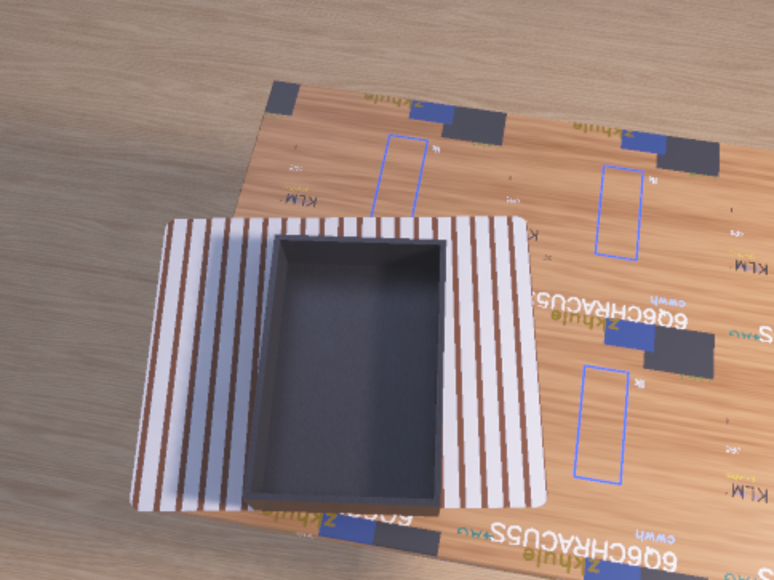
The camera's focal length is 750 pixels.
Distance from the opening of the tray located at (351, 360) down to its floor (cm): 5.2
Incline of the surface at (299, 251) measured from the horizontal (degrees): 90
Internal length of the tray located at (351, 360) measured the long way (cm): 28.0
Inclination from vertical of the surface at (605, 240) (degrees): 90
